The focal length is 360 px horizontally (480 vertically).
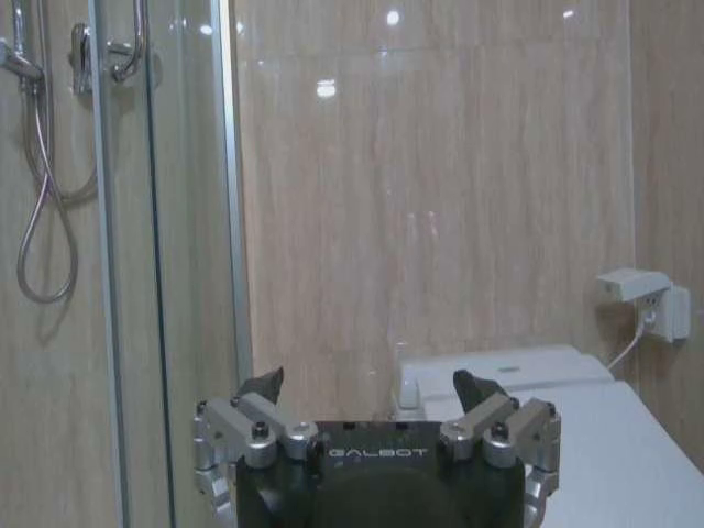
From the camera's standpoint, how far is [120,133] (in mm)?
501

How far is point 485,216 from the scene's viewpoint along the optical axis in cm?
94.9

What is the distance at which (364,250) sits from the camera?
3.035 ft

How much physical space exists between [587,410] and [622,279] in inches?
15.48

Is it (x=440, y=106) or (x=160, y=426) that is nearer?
(x=160, y=426)

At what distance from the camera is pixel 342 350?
0.91 m

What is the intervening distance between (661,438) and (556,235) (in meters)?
0.47

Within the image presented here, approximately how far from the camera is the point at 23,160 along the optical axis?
0.89 meters

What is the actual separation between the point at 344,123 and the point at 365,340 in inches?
16.85

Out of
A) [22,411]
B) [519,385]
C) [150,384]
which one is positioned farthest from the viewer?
[22,411]

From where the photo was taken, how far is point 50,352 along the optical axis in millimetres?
886

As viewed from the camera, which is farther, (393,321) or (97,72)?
(393,321)

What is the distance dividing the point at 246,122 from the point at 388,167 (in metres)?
0.38

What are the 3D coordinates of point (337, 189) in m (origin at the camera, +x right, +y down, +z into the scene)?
(-0.040, -0.152, 0.929)

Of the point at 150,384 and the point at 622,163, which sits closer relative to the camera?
the point at 150,384

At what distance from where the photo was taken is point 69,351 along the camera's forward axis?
0.89 metres

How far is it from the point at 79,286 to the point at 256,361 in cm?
46.9

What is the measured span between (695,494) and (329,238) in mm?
757

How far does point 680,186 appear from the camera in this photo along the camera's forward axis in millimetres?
832

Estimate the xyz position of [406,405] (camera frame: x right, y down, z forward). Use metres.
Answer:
(0.115, 0.222, 0.758)

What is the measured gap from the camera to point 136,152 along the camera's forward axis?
0.52m

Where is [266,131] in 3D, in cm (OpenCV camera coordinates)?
(-22.3, -26.5, 92.4)

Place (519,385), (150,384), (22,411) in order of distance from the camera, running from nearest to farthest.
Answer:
(150,384), (519,385), (22,411)
